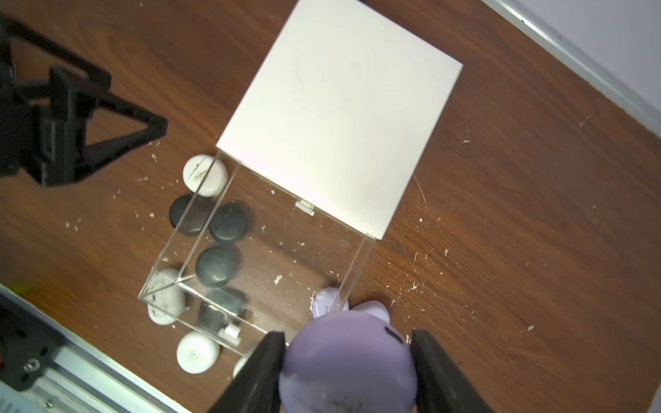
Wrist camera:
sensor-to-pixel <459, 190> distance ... 0.370 m.
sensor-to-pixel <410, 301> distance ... 0.349 m.
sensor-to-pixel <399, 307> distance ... 0.347 m.
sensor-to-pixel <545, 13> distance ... 0.355 m.
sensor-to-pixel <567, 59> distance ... 0.382 m.
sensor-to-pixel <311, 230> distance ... 0.350 m.
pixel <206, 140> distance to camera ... 0.357 m.
